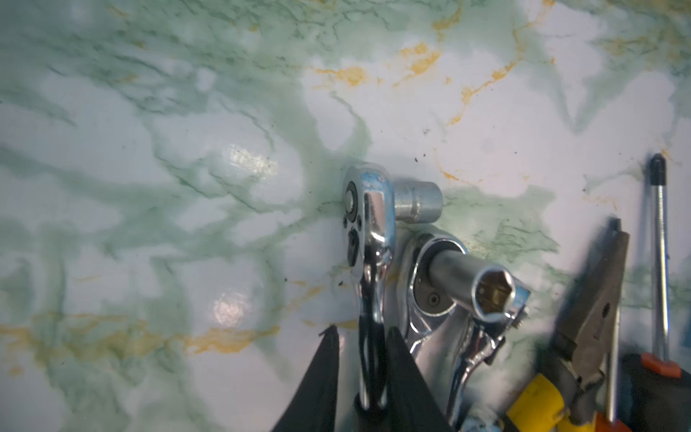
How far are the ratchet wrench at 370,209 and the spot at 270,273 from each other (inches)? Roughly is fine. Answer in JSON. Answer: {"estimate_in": 2}
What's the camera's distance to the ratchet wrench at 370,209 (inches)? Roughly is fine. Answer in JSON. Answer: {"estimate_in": 3}
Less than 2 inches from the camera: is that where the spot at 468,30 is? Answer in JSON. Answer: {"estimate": false}
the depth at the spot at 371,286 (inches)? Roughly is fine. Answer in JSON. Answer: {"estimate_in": 3}
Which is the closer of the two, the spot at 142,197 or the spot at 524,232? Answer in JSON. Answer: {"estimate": "spot at 142,197"}
